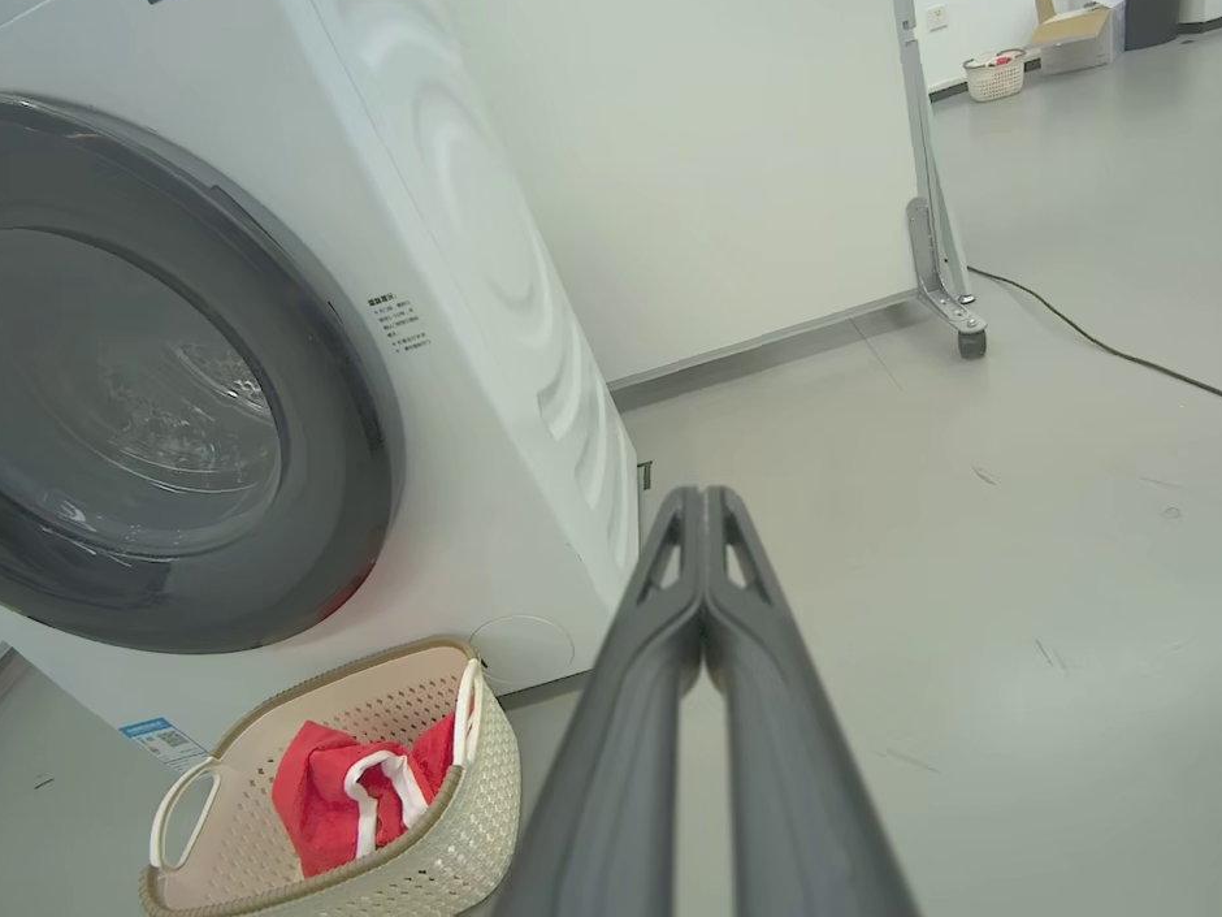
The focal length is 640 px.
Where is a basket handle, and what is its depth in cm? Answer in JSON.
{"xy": [161, 863], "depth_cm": 51.7}
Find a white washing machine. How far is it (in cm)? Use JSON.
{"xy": [237, 431], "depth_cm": 55.7}
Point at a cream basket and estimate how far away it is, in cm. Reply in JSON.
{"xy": [381, 697], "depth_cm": 66.4}
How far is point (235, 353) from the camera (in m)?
0.51
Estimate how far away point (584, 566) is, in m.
0.63
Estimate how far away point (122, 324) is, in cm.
49.2
